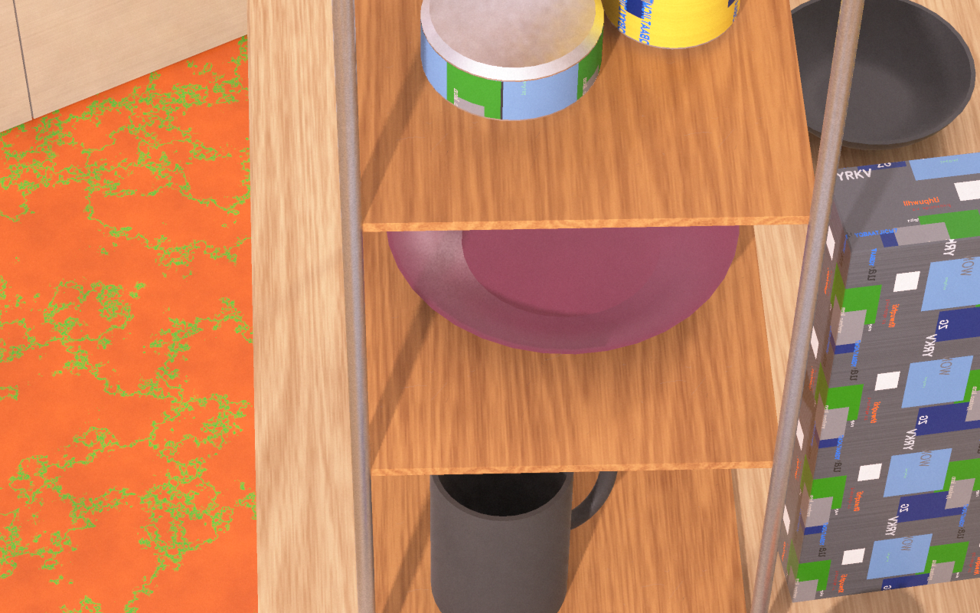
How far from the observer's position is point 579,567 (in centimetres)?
160.6

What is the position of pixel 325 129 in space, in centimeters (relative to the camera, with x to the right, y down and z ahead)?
(-10.6, -11.3, 182.6)

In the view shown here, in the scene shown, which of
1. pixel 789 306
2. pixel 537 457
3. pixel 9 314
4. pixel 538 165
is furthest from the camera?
pixel 9 314

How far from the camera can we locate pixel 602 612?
1.587 meters

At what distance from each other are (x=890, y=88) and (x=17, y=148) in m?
1.265

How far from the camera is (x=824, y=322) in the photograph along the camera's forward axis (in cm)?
143.7

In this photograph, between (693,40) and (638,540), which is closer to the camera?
(693,40)

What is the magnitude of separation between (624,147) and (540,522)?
270 millimetres

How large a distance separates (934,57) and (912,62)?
1.6cm

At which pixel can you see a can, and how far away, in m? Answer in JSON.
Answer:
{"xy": [511, 54], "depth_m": 1.294}

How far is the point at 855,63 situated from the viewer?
186.4 cm

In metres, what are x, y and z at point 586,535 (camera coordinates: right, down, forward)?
(0.055, 0.130, 1.620)

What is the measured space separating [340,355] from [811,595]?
322 mm

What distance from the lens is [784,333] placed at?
172.3 centimetres

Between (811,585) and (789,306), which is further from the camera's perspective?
(789,306)

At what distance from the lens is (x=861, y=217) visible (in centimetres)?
137.9

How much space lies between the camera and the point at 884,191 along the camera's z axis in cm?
139.0

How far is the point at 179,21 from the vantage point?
114.66 inches
